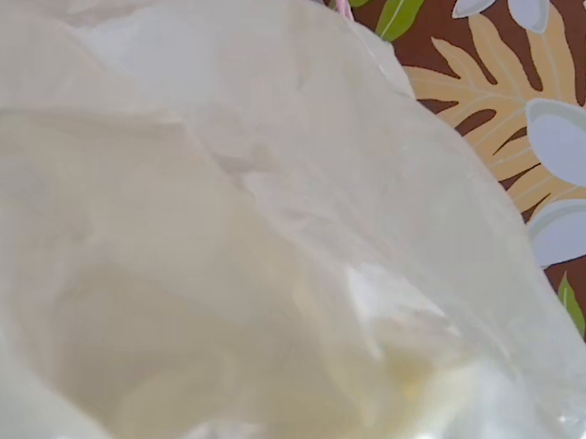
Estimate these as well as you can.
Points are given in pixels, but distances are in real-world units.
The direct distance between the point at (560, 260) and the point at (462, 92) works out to 0.201 m.
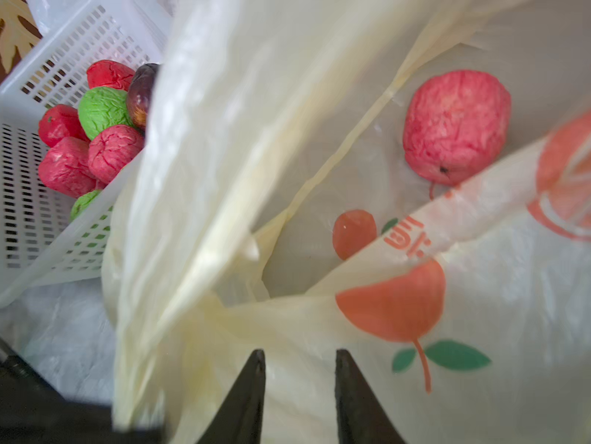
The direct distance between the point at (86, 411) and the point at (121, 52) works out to 0.476 m.
